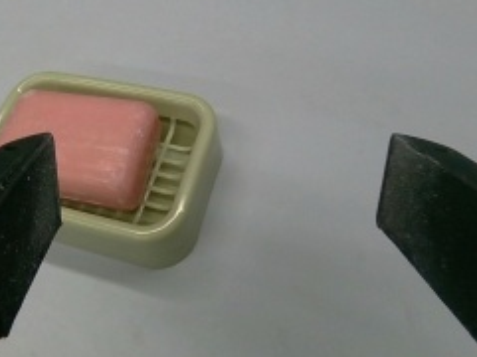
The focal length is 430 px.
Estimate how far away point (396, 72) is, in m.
0.258
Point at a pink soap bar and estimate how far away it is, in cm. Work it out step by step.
Pixel: (103, 127)
Edge pixels: (65, 197), (85, 95)
Size in pixels = √((85 - 65)² + (197 - 95)²) = 104 px
Actual size ≈ 5.2 cm
Distance from the camera = focal length × actual size / size in pixels = 430 × 5.2 / 104 = 21.5 cm
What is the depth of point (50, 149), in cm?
9.3
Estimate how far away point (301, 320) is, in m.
0.190
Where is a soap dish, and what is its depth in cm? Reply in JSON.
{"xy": [147, 237], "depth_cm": 18.8}
